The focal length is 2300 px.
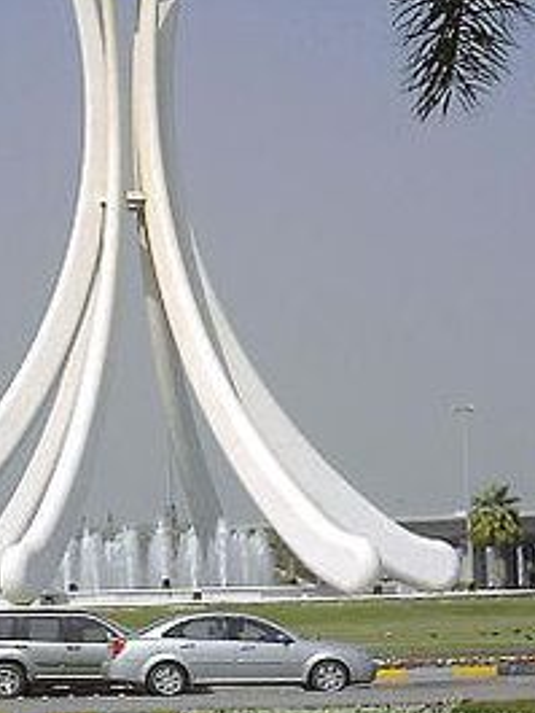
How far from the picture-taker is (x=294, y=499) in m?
44.4

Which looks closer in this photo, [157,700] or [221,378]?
[157,700]

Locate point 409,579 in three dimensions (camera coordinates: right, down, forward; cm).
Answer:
(283, 443, 4628)

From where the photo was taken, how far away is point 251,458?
4521 centimetres

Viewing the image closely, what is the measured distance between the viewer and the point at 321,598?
2194 inches

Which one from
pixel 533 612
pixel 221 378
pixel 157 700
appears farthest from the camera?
pixel 533 612

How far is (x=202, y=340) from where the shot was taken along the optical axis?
47.0 metres

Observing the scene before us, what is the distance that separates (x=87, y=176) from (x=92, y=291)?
8.34 feet

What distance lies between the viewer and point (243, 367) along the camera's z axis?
4820 centimetres

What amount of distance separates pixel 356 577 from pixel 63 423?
24.4ft

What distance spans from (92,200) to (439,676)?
18.8m

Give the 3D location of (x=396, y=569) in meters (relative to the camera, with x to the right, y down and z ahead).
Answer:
(2.53, 4.17, 45.78)

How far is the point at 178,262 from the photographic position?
156 feet

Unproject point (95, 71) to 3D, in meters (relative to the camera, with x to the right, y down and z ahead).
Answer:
(-3.46, -5.74, 46.09)

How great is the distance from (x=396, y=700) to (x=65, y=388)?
22.9 m

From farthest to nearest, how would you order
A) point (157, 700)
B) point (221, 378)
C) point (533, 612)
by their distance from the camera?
point (533, 612) > point (221, 378) > point (157, 700)

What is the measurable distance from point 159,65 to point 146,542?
616 inches

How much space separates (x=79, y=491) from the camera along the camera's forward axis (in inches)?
1826

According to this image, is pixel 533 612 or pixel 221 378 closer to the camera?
pixel 221 378

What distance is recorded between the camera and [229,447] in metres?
45.8

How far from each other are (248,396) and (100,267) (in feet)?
13.3

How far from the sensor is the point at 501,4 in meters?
11.4
